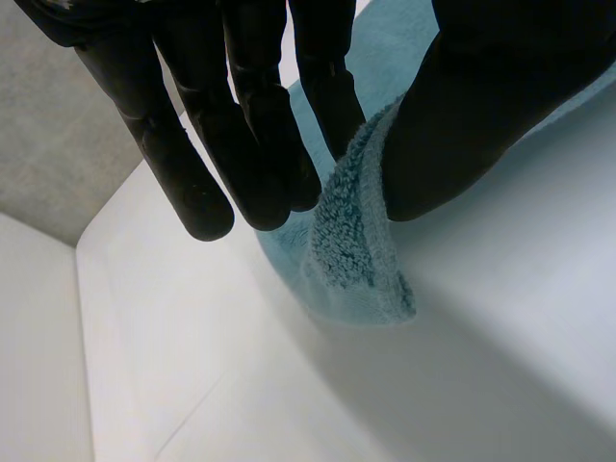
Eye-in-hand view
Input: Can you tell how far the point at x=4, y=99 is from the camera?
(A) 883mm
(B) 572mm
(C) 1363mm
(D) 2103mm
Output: B
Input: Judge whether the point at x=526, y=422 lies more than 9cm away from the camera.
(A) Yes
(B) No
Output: A
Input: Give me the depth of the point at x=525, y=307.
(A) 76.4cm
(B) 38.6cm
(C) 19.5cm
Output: C
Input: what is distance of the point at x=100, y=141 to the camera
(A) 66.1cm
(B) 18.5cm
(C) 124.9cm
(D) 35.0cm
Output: A
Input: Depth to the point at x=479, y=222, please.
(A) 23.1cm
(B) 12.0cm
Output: A
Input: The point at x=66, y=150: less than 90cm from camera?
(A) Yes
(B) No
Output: A
